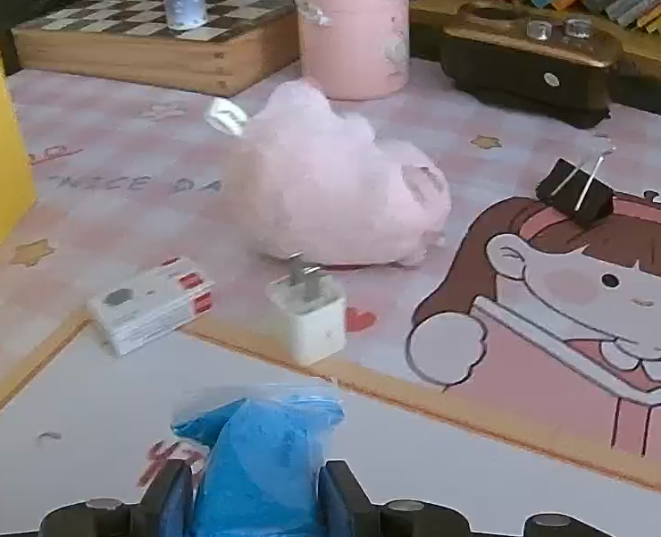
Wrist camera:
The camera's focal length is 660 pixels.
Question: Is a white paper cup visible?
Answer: nope

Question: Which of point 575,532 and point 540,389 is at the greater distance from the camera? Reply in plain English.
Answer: Point 540,389 is the farther one.

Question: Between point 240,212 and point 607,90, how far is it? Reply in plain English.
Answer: I get 0.294 metres.

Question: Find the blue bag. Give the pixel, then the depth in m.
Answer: 253,484, 0.126 metres

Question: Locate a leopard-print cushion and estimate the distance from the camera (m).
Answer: I can't find the leopard-print cushion in this picture.

